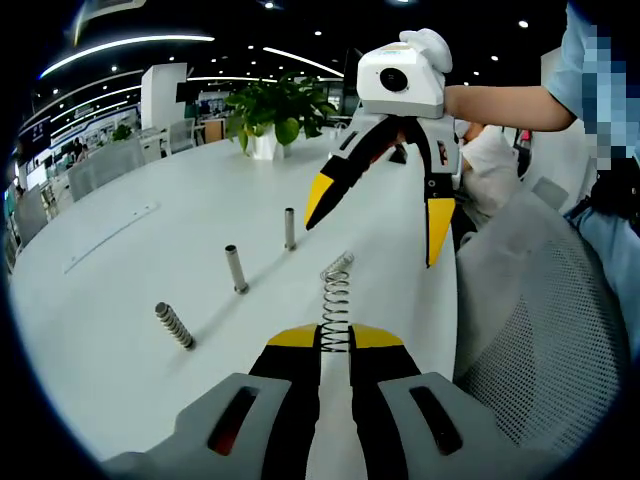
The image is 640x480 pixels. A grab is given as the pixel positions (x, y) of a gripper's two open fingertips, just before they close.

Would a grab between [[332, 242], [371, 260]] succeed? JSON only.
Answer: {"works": false, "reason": "misses"}

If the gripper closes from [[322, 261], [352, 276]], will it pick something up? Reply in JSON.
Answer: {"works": true}

